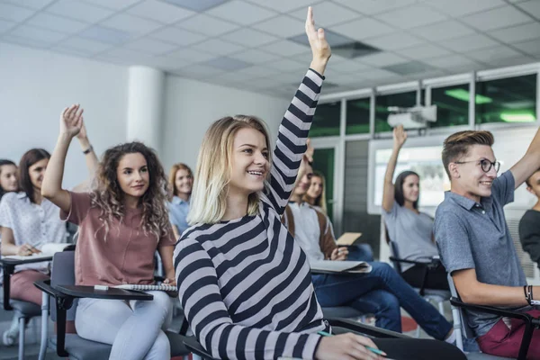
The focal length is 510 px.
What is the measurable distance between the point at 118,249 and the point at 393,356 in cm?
140

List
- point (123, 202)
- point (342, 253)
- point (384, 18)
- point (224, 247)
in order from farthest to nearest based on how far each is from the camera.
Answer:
point (384, 18), point (342, 253), point (123, 202), point (224, 247)

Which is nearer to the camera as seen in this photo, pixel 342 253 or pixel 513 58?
pixel 342 253

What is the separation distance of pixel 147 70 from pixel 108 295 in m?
5.59

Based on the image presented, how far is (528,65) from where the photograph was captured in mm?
6133

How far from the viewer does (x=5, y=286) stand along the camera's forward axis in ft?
8.39

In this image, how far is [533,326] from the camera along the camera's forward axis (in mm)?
1664

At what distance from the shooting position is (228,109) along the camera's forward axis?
8.01 metres

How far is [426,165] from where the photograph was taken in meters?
7.02

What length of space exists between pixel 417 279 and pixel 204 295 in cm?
265

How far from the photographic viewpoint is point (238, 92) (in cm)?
814

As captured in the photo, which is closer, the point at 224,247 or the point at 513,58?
the point at 224,247

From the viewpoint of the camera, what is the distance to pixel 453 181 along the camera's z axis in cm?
205

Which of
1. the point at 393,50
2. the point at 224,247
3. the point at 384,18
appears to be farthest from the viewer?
the point at 393,50

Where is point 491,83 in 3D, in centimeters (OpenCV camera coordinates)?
(281, -123, 650)

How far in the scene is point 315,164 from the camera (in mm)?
8711

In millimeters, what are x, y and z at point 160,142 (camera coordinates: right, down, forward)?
(-1504, -514, 7043)

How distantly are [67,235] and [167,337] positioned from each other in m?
1.76

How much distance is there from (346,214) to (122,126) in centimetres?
364

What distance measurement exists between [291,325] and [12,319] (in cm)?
298

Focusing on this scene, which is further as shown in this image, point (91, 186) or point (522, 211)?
point (522, 211)

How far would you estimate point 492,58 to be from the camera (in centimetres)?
595

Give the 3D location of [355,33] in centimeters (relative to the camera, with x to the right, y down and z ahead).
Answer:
(88, -150, 524)
